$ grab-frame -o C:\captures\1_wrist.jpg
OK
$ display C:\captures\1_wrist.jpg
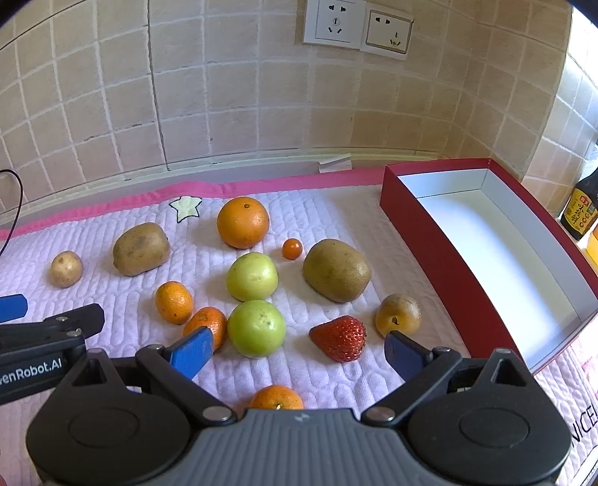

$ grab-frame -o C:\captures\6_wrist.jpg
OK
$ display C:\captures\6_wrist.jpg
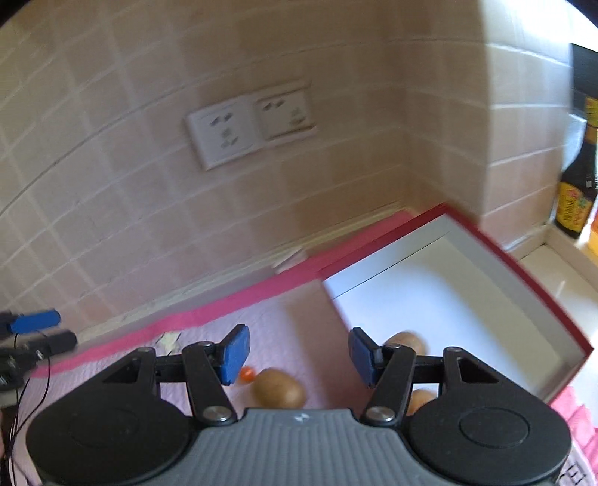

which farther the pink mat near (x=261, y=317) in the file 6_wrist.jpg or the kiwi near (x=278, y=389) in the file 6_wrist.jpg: the pink mat
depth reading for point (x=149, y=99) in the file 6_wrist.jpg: 0.281 m
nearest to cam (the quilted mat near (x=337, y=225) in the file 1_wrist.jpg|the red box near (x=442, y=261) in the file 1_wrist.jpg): the red box
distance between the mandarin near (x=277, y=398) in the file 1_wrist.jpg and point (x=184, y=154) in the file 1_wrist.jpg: 0.373 m
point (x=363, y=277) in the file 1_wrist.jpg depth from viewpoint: 0.255 m
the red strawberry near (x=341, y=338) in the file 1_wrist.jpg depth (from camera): 0.220 m
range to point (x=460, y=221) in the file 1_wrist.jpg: 0.366 m
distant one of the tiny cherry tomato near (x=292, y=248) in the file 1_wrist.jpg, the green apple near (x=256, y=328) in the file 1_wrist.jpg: the tiny cherry tomato
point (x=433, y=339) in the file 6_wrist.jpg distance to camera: 0.315 m
